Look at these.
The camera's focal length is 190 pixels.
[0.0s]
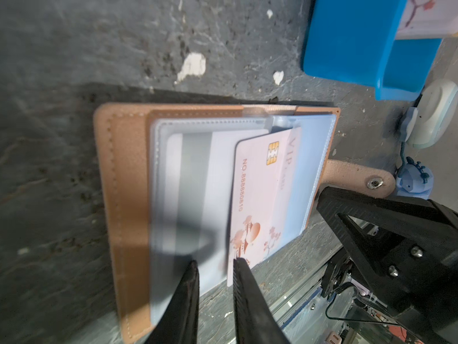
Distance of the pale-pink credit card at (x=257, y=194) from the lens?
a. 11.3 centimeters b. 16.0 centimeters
a
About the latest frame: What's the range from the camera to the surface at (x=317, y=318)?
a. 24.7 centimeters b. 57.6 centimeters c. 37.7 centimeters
c
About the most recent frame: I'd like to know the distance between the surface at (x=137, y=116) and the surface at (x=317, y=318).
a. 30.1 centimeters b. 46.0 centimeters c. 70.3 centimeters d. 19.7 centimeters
b
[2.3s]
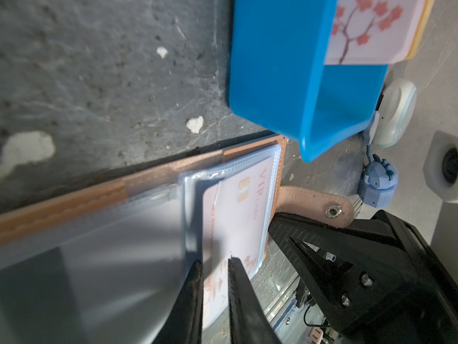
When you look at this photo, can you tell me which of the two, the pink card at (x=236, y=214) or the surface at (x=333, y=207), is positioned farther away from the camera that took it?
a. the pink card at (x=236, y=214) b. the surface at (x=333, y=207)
b
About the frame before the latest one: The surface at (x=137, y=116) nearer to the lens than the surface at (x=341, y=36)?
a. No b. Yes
b
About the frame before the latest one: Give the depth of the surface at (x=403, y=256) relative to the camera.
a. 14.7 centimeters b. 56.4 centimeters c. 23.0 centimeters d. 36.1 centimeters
a
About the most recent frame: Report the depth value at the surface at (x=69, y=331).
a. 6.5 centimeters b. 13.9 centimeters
a
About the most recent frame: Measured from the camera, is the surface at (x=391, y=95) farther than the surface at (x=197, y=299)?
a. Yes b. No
a
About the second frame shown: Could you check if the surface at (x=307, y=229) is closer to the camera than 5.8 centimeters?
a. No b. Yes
a
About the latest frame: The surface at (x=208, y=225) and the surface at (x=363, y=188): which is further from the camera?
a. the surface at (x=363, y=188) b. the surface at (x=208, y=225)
a
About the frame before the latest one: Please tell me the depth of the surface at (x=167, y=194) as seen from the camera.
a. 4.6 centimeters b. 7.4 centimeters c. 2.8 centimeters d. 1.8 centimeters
b
